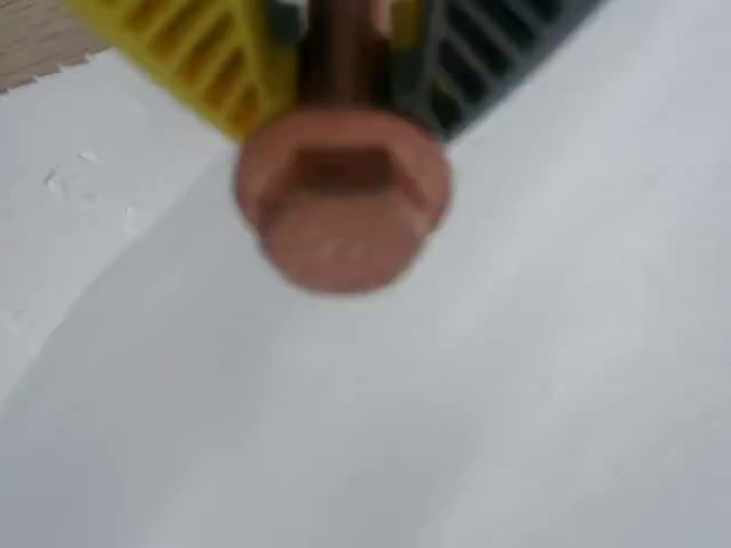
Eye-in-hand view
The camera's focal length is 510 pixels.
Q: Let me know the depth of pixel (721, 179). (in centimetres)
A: ~27.1 centimetres
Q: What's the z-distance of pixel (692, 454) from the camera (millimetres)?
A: ~242 millimetres
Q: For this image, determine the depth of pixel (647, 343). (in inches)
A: ~10.2 inches
